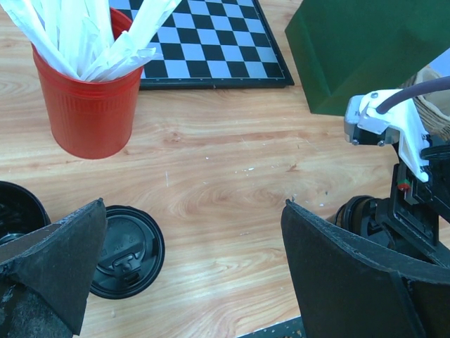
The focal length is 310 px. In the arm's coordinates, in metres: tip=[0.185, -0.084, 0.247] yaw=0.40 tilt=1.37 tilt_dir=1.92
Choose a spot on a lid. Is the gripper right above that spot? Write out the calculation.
Lid: pixel (132, 256)
Spot straight below the gripper: (146, 269)
Error right in the image ≈ -0.015 m
Error up in the image ≈ 0.011 m
Image right, in the arm's axes = (cos(yaw), sin(yaw)) = (cos(0.40), sin(0.40)) = (0.921, 0.389)
Image up, in the arm's axes = (-sin(yaw), cos(yaw)) = (-0.389, 0.921)
Move = error right · image right + error up · image up = -0.015 · (0.921, 0.389) + 0.011 · (-0.389, 0.921) = (-0.018, 0.004) m
Goal = tip + move = (0.185, -0.084) + (-0.018, 0.004) = (0.167, -0.080) m
Length of the move = √((-0.018)² + 0.004²) = 0.018 m
Lined up (within 0.02 m)? 0.018 < 0.02, so yes
